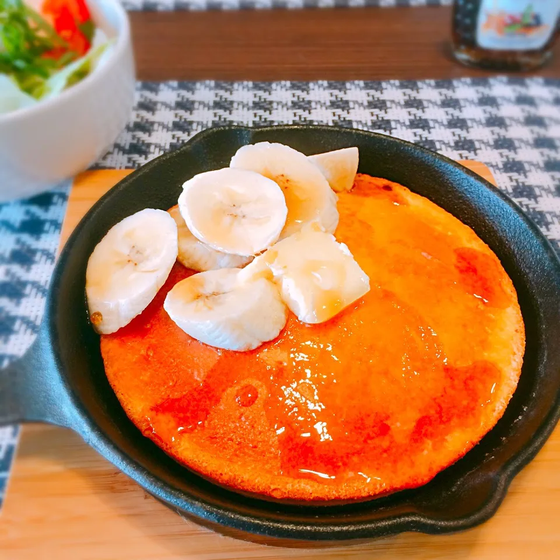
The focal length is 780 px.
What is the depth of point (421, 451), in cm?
23.3
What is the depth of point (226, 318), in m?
0.233
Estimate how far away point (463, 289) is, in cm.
26.2
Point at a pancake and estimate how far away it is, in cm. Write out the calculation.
Position in the image: (340, 367)
Endpoints: (144, 434), (518, 305)
Size in the image = √((518 - 144)² + (434 - 305)²) = 396 px
True size ≈ 12.2 cm
Distance from the camera = focal length × true size / size in the image = 780 × 12.2 / 396 = 24.0 cm
